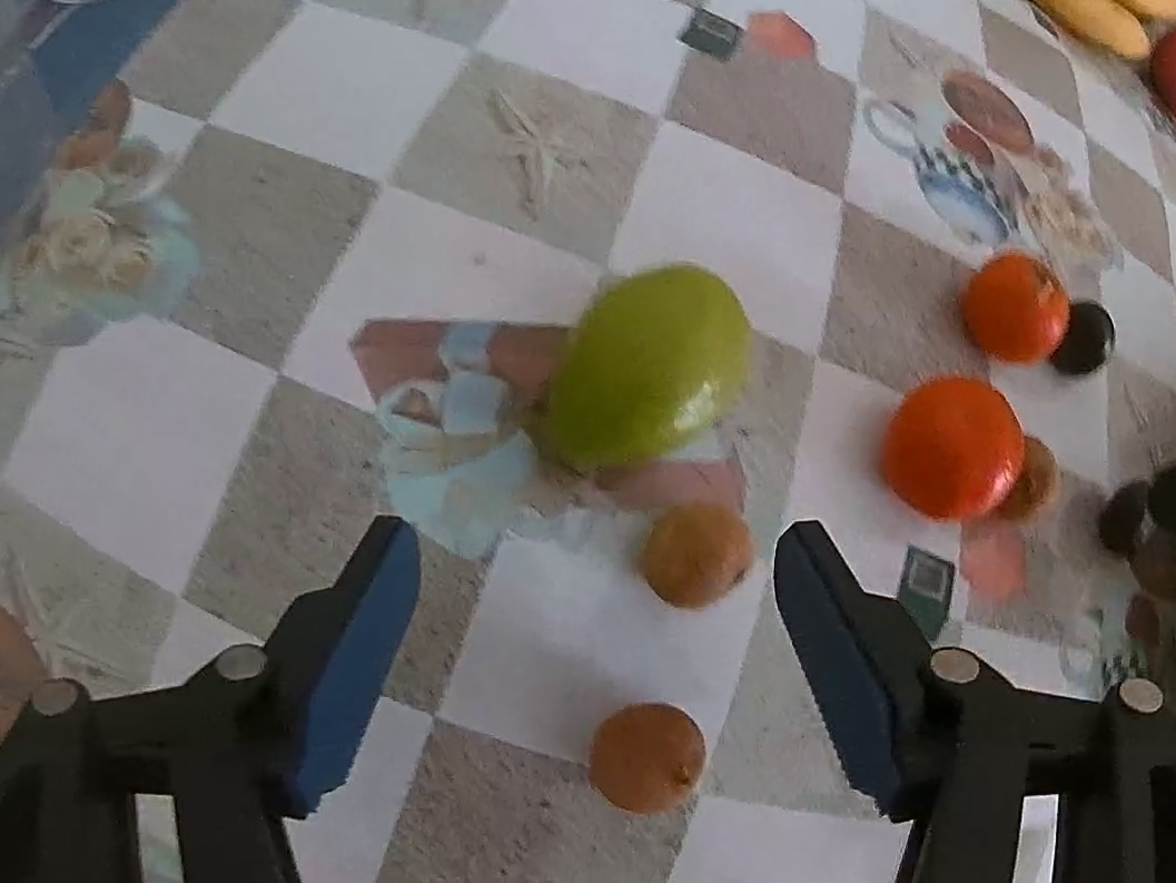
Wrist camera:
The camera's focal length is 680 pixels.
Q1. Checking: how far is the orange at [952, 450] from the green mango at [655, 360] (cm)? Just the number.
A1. 8.3

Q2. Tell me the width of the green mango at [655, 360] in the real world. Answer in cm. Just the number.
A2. 3.9

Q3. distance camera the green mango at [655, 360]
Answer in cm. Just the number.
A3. 14.4

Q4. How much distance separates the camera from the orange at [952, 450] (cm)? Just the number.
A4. 15.5

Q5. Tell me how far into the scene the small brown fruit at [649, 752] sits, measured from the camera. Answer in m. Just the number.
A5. 0.125

